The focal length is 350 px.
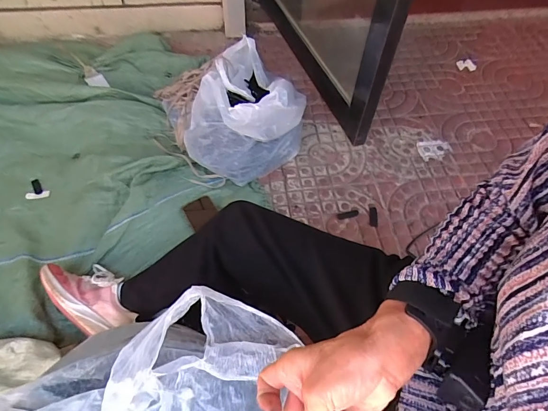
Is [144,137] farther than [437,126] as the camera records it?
No

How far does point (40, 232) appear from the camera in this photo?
0.865 metres

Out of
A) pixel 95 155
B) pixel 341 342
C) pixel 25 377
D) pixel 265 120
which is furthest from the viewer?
pixel 95 155

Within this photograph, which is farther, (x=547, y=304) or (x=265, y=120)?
(x=265, y=120)

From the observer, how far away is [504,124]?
3.959 ft

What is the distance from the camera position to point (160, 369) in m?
0.373

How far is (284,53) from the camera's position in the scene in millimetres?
1382

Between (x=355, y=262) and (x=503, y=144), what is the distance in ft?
3.075

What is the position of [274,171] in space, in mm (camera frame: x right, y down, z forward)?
(1, -98, 1000)

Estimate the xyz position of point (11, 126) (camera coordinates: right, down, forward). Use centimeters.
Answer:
(-75.8, -22.9, 101.5)

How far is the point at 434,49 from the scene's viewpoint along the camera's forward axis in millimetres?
1456

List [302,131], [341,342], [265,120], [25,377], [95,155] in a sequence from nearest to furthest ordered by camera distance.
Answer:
[341,342]
[25,377]
[265,120]
[95,155]
[302,131]

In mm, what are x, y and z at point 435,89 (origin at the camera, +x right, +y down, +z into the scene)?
(595, -427, 1298)

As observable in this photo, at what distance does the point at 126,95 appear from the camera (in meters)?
1.040

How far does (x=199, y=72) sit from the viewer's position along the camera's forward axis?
1.003m

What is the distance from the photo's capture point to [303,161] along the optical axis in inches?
40.60

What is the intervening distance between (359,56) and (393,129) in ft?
1.325

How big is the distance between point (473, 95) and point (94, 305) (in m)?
1.394

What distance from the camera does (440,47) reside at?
1492 millimetres

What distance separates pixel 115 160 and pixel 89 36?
62.4cm

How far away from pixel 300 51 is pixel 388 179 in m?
0.515

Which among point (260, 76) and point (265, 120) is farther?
point (260, 76)

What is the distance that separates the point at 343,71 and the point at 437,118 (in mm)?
385
